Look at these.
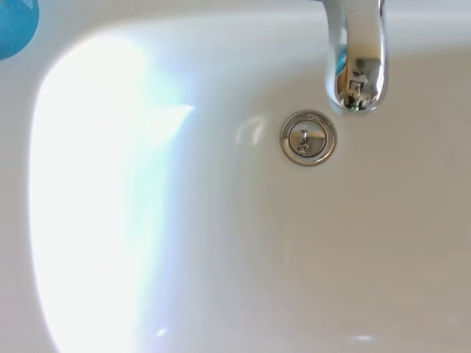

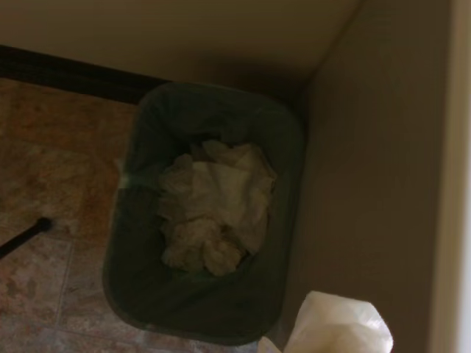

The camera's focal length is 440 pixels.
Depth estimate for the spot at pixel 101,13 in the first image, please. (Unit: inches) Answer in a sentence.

The depth is 13.3in.

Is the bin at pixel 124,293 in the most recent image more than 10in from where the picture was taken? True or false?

true

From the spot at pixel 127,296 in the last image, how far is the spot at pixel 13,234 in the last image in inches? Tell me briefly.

roughly 20.2in

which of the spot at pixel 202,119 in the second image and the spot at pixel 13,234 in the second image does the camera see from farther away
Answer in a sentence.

The spot at pixel 13,234 in the second image, it's more distant.

